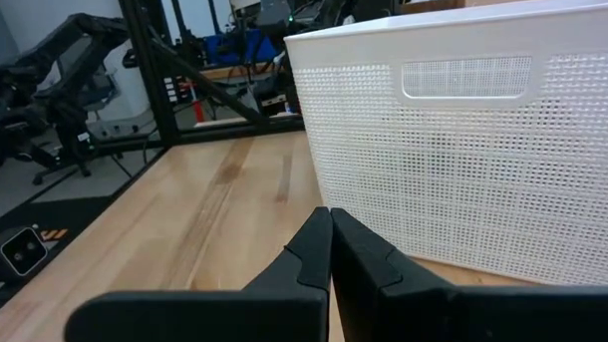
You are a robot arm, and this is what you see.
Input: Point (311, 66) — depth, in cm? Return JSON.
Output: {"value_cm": 22.5}
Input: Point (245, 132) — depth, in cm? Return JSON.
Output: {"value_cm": 68.8}
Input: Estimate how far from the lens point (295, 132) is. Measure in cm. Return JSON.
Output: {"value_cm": 67.8}
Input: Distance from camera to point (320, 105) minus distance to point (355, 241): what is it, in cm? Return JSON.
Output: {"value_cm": 15.9}
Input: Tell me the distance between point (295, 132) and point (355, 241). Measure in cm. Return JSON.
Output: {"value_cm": 60.9}
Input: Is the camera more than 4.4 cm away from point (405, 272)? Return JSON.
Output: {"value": true}
